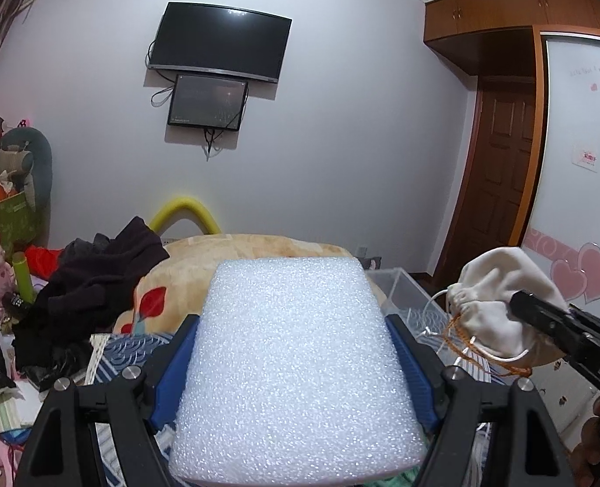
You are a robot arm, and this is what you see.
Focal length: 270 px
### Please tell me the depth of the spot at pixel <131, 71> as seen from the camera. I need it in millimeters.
Approximately 1009 mm

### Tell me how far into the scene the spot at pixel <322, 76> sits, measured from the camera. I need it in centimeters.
Approximately 139.4 cm

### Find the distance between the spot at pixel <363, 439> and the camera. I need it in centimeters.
Approximately 6.3 cm

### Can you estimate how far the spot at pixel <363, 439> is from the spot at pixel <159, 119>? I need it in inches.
Approximately 60.6 in

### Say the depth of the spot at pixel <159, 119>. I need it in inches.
Approximately 46.6 in

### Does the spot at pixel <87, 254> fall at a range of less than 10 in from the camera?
No

